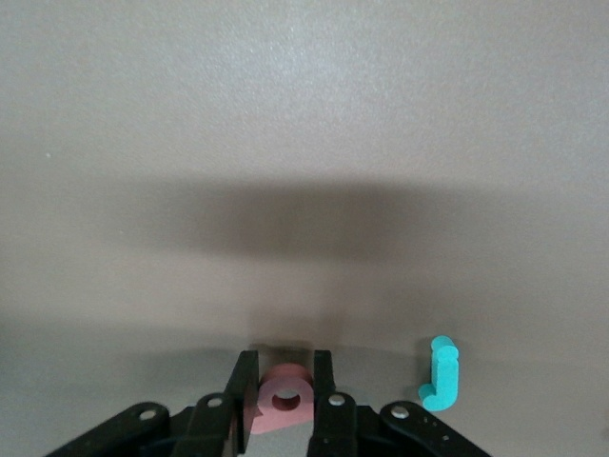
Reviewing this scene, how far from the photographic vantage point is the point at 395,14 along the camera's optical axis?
5.10 inches

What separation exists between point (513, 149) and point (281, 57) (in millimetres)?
95

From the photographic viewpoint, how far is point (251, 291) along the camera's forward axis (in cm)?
15.7

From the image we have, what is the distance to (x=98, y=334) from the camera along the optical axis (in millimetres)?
162

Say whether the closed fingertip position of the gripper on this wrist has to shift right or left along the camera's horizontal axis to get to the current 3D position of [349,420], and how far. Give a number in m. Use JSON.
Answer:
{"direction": "right", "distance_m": 0.023}

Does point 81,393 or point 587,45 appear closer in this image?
point 587,45

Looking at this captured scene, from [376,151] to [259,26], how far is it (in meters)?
0.062

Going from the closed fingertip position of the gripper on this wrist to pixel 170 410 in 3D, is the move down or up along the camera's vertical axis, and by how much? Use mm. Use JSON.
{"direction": "down", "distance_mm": 22}

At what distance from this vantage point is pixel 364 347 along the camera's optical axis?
0.163 metres

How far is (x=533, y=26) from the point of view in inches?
5.11

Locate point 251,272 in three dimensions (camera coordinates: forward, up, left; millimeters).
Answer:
(154, -17, 23)

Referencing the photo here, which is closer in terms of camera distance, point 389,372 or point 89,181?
point 89,181

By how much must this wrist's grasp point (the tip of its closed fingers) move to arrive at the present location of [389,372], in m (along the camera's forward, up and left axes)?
(0.002, -0.001, -0.047)

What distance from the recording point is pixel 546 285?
0.507ft

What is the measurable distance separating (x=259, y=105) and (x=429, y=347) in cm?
12.5

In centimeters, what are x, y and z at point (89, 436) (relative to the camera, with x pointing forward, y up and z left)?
(9.9, -5.5, 5.9)

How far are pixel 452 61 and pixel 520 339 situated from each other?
12.0cm

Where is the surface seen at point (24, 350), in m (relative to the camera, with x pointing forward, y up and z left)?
(0.165, -0.053, 0.128)

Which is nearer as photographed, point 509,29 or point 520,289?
point 509,29

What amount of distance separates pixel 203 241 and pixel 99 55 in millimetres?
78

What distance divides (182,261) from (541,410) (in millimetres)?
177

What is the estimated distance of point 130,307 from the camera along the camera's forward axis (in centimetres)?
15.9

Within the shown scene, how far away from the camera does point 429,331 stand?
6.32 inches

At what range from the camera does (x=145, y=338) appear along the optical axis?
0.163 metres

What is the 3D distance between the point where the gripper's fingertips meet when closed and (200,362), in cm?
3.8
